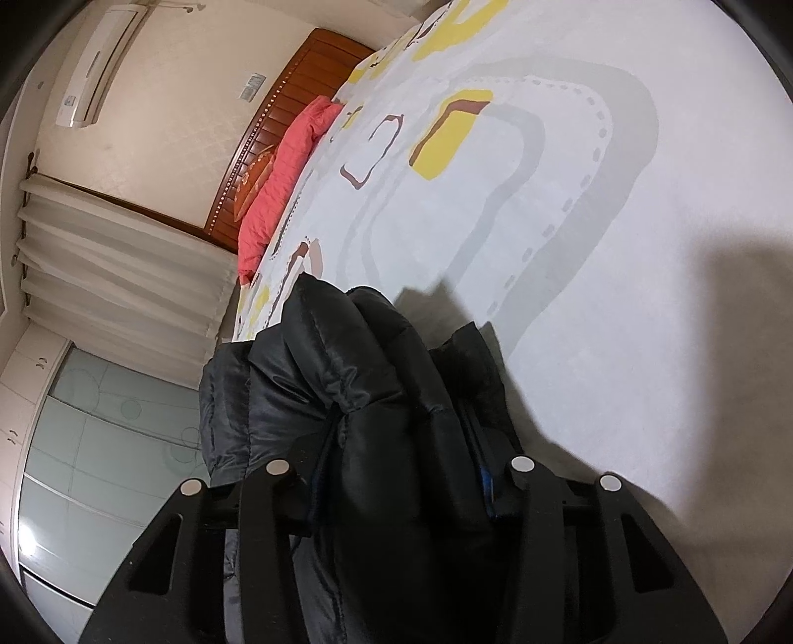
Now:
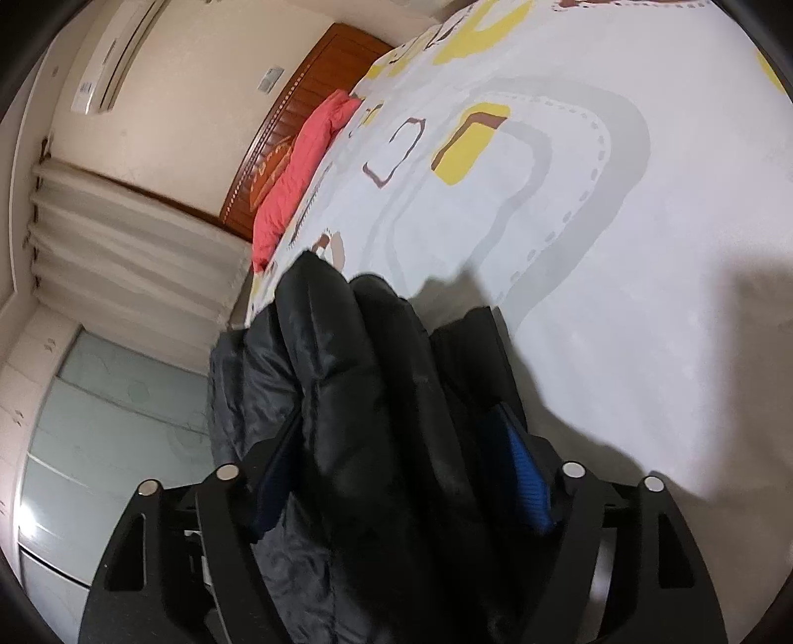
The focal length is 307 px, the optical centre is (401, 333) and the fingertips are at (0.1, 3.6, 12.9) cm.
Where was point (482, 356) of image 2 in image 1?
[471, 381]
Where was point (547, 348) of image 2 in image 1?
[550, 369]
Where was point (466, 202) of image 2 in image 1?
[448, 196]
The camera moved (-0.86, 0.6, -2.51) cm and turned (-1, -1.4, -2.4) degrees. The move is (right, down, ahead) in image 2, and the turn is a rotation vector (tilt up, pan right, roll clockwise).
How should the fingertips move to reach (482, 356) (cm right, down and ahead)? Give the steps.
Same point in image 1: (471, 381)
Lens distortion: small
With the camera's turn undone = (471, 381) rotated by (1, 1.4, 2.4) degrees = (477, 379)
Parallax in y = 379 - 356 = 23 px
Pixels from centre = 379 - 333 = 46 px
Depth = (focal length × move down - pixels from centre × move ahead) / parallax = (307 × 0.6 - 46 × (-2.51)) / 23 = (184.2 - (-115.46)) / 23 = 299.66 / 23 = 13.0 cm
Right of the camera = (x - centre x) × depth / focal length = (482 - 401) × 13.0 / 307 = 3.4 cm
Down from the camera = (y - centre y) × depth / focal length = (356 - 333) × 13.0 / 307 = 1.0 cm
Offset = (right, down, depth) - fingertips = (3.4, 1.0, 13.0) - (0.1, 3.6, 12.9) = (3.3, -2.6, 0.1) cm
If I closed now, would that point be between the fingertips? no
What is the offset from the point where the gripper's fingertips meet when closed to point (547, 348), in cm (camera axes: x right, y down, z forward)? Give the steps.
Same point in image 1: (550, 369)
Lens distortion: small
With the camera's turn undone = (550, 369) rotated by (1, 1.4, 2.4) degrees = (558, 370)
Parallax in y = 370 - 348 = 22 px
Pixels from centre = 370 - 333 = 37 px
Depth = (focal length × move down - pixels from centre × move ahead) / parallax = (307 × 0.6 - 37 × (-2.51)) / 22 = (184.2 - (-92.87)) / 22 = 277.07 / 22 = 12.6 cm
Right of the camera ≈ 6.5 cm
Down from the camera ≈ 0.7 cm
Offset = (right, down, depth) - fingertips = (6.5, 0.7, 12.6) - (0.1, 3.6, 12.9) = (6.4, -2.9, -0.3) cm
If I closed now, would that point be between the fingertips? no
